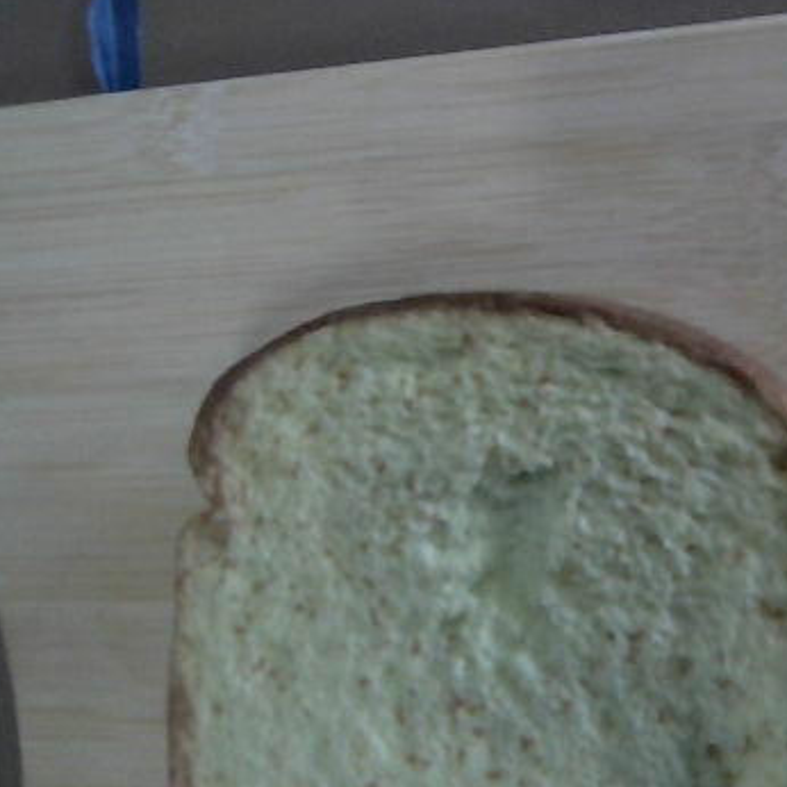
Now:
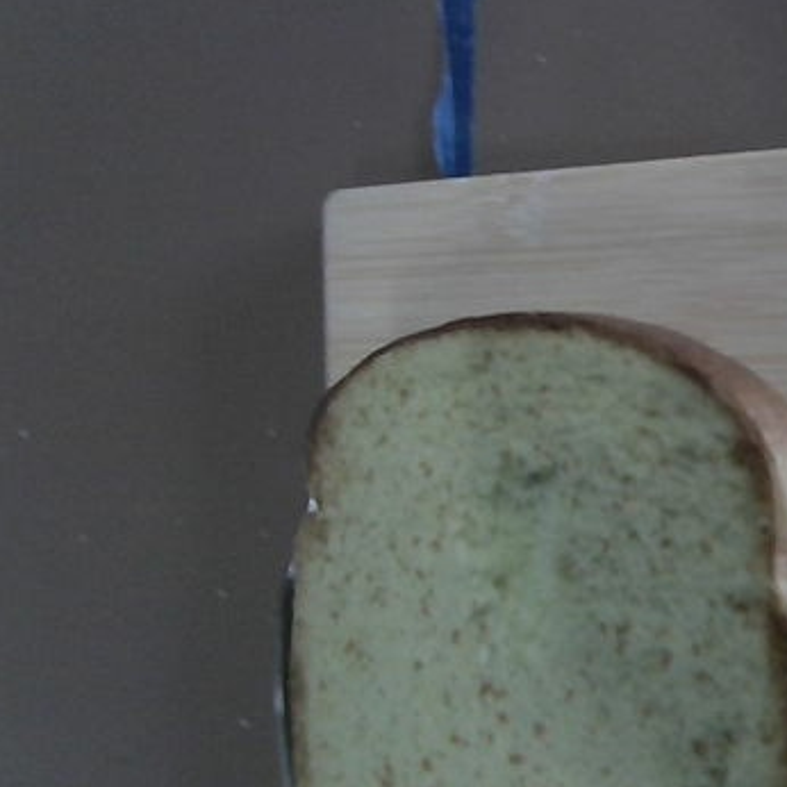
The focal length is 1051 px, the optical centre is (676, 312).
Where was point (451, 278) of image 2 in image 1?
[108, 217]
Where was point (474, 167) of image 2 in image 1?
[142, 80]
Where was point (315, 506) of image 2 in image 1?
moved
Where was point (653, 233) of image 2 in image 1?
[353, 153]
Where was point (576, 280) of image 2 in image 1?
[262, 214]
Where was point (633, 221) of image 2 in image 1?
[327, 140]
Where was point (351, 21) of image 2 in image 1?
out of view
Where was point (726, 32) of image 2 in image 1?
out of view
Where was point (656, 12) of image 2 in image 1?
out of view
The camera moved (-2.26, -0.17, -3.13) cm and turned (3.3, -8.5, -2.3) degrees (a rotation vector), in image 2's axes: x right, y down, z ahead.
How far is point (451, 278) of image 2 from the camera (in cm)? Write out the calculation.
In image 1: (108, 217)
Lens distortion: small
With the camera's turn undone = (108, 217) rotated by (-3.3, 8.5, 2.3) degrees = (300, 264)
Disparity in x = 300 - 451 = -151 px
Pixels from centre = 300 - 676 = -376 px
Depth = (focal length × move right - pixels from centre × move ahead) / disparity = (1051 × (-2.26) - (-376) × (-3.13)) / (-151) = (-2375.26 - 1176.88) / (-151) = -3552.14 / (-151) = 23.5 cm
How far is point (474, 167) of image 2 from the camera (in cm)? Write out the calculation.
In image 1: (142, 80)
Lens distortion: small
With the camera's turn undone = (142, 80) rotated by (-3.3, 8.5, 2.3) degrees = (338, 138)
Disparity in x = 338 - 474 = -136 px
Pixels from centre = 338 - 676 = -338 px
Depth = (focal length × move right - pixels from centre × move ahead) / disparity = (1051 × (-2.26) - (-338) × (-3.13)) / (-136) = (-2375.26 - 1057.94) / (-136) = -3433.2 / (-136) = 25.2 cm
